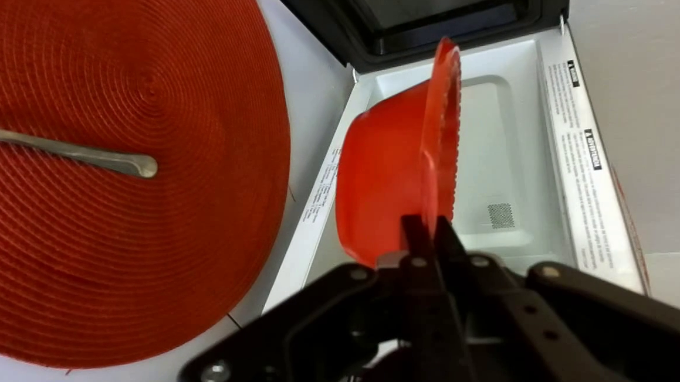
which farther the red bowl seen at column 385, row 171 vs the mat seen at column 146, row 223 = the mat
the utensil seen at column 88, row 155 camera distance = 25.9 cm
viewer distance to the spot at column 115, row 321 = 26.9 cm
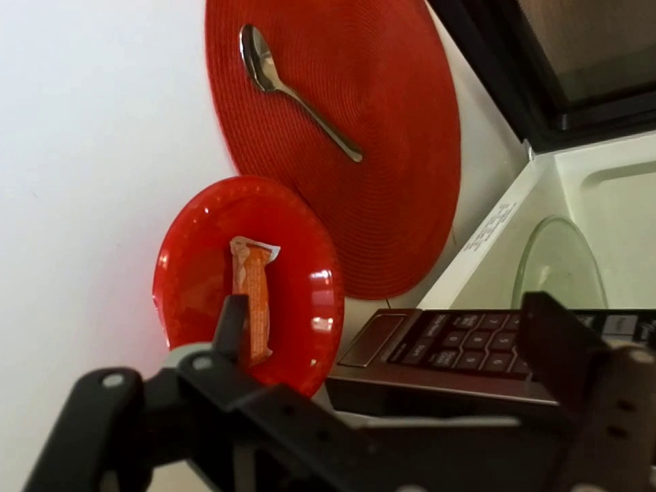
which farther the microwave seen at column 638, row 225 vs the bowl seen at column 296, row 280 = the microwave
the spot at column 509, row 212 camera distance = 58.8 cm
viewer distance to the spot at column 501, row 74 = 62.8 cm
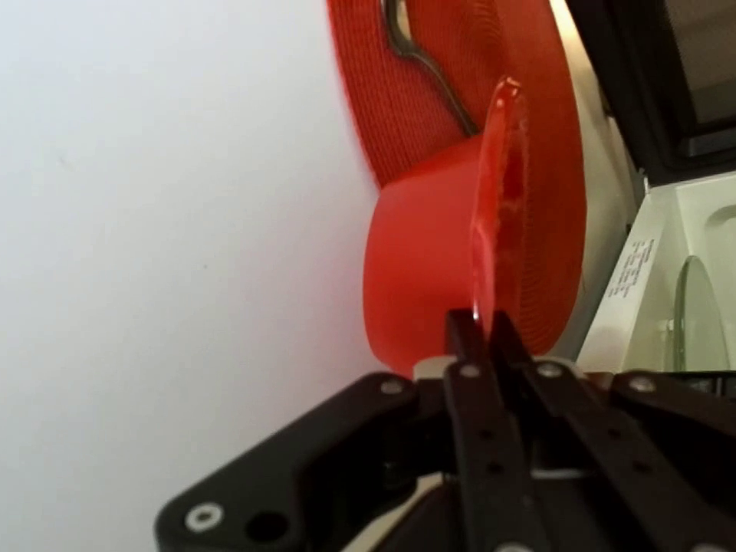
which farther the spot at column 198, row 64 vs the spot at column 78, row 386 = the spot at column 198, row 64
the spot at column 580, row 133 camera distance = 56.3 cm
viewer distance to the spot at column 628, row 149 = 63.8 cm
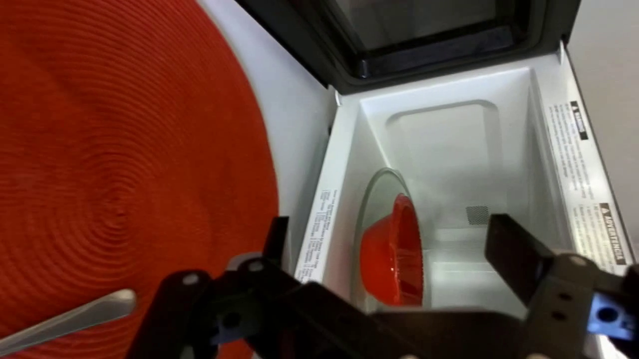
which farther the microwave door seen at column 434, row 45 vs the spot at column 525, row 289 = the microwave door seen at column 434, row 45
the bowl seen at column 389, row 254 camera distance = 37.6 cm
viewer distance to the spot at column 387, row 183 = 53.1 cm
